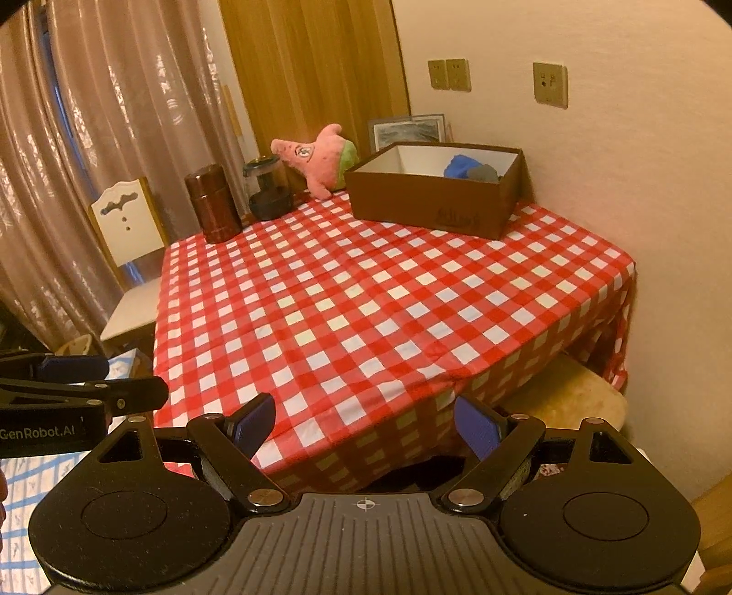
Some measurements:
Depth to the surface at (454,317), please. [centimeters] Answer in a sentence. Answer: Its depth is about 47.0cm.
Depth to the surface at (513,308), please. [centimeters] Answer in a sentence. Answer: Its depth is about 45.9cm.
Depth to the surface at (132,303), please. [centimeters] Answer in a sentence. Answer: Its depth is about 140.0cm.
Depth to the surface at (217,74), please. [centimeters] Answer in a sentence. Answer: Its depth is about 122.4cm.
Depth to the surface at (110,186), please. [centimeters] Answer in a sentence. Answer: Its depth is about 127.3cm.
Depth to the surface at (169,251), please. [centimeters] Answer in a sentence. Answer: Its depth is about 85.7cm.
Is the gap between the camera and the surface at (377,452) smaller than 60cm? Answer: yes
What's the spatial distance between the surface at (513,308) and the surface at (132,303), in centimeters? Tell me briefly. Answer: Estimated: 164.9cm.
